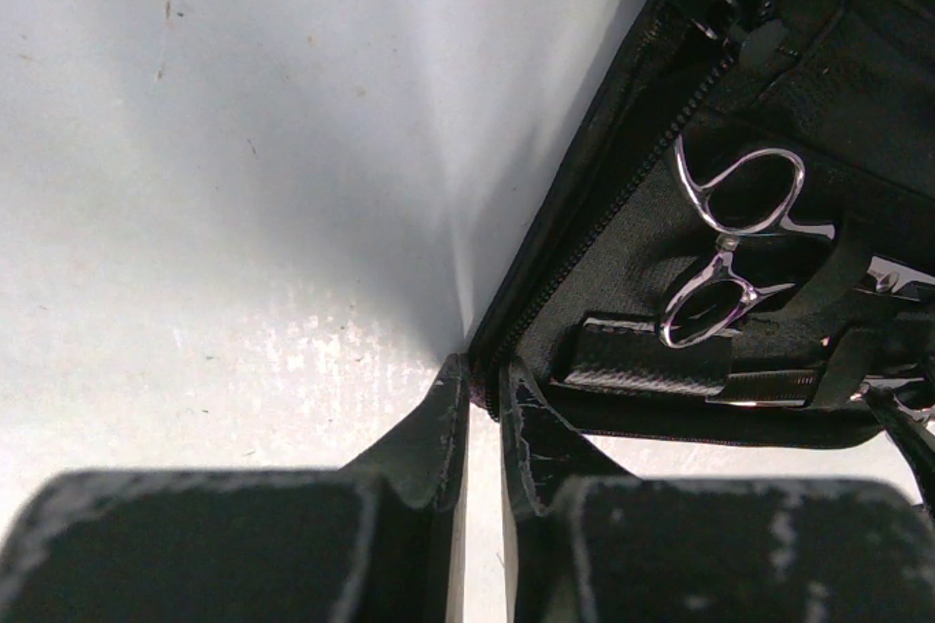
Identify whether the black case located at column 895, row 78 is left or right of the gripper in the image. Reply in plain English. To center on the black case located at column 895, row 78, the arm must translate right.
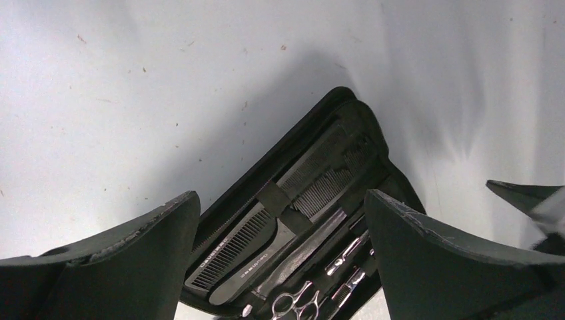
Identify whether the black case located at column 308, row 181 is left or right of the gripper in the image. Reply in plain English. To center on the black case located at column 308, row 181, the arm must translate right.
